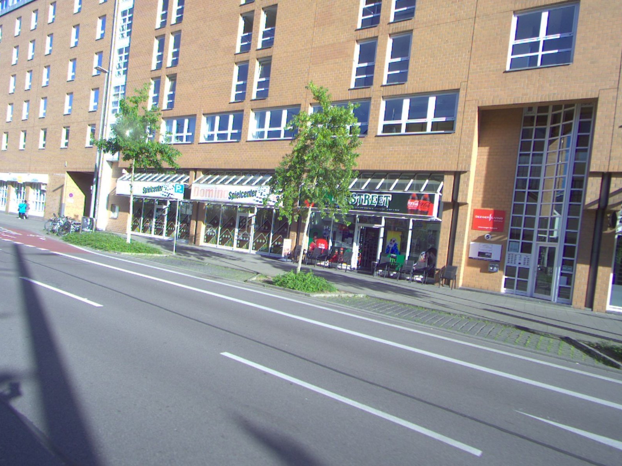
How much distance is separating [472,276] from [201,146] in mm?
16872

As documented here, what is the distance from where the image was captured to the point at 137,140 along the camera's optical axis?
17.5 m

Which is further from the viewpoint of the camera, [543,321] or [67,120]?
[67,120]

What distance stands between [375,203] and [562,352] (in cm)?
998

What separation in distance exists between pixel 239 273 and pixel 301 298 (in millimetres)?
4282

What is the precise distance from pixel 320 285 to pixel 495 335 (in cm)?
513

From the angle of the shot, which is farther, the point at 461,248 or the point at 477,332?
the point at 461,248

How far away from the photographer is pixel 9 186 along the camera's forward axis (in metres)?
36.7

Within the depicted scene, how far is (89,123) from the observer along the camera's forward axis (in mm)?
30205

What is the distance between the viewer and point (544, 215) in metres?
17.2

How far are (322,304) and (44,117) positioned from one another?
36432mm

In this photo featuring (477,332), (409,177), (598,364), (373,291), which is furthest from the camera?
(409,177)

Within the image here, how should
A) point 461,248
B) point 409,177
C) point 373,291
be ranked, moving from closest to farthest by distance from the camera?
point 373,291 → point 461,248 → point 409,177

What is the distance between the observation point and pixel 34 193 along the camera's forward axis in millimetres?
34497

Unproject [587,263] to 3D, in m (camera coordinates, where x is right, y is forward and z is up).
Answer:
(9.98, 14.20, -1.07)

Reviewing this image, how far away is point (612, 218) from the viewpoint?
44.8 ft

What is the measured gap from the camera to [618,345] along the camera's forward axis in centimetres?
909

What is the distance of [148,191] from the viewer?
25157mm

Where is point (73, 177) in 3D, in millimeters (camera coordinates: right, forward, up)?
(-20305, 32163, 4557)

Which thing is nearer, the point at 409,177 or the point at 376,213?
the point at 376,213

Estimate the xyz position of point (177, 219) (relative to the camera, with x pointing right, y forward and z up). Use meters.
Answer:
(-9.17, 25.92, 0.87)

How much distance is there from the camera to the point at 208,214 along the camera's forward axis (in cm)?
2435

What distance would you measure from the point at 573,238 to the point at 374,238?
35.8 feet
